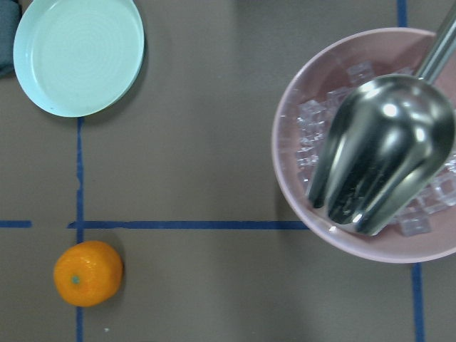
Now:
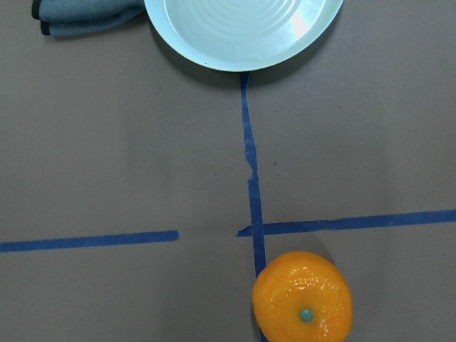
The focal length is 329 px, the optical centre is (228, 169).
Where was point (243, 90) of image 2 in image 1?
[79, 127]
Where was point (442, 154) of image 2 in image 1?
[197, 183]
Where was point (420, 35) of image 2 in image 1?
[193, 100]
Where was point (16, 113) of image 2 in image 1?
out of view
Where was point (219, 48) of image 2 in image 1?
[64, 98]
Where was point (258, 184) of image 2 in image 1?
[83, 193]
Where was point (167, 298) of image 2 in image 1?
[21, 265]
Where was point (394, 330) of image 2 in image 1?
[155, 297]
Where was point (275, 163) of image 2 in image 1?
[94, 180]
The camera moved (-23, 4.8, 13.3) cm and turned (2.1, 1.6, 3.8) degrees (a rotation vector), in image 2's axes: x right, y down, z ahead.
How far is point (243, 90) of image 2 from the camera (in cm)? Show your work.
Same point in image 1: (79, 127)
Lens distortion: small
Corrected for the turn = (79, 127) rotated by (-2.1, -1.6, -3.8) degrees = (66, 149)
Disparity in x = 66 - 243 = -177 px
Pixels from centre = 66 - 228 = -162 px
Depth = (focal length × move right - pixels from centre × move ahead) / disparity = (329 × (-23) - (-162) × 13.3) / (-177) = (-7567 - (-2154.6)) / (-177) = -5412.4 / (-177) = 30.6 cm
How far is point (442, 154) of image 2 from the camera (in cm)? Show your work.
Same point in image 1: (197, 183)
Lens distortion: small
Corrected for the turn = (197, 183) rotated by (-2.1, -1.6, -3.8) degrees = (189, 197)
Disparity in x = 189 - 442 = -253 px
Pixels from centre = 189 - 228 = -39 px
Depth = (focal length × move right - pixels from centre × move ahead) / disparity = (329 × (-23) - (-39) × 13.3) / (-253) = (-7567 - (-518.7)) / (-253) = -7048.3 / (-253) = 27.9 cm
